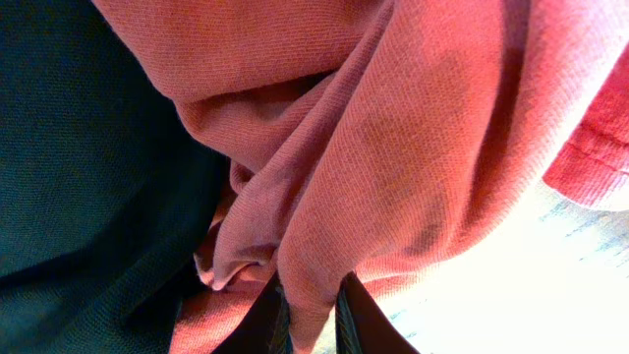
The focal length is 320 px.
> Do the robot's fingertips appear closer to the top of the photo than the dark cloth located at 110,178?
nope
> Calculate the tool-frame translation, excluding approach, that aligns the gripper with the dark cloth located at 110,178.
68 mm left / 26 mm up
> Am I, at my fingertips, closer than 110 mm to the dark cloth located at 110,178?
yep
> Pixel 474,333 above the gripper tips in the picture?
nope
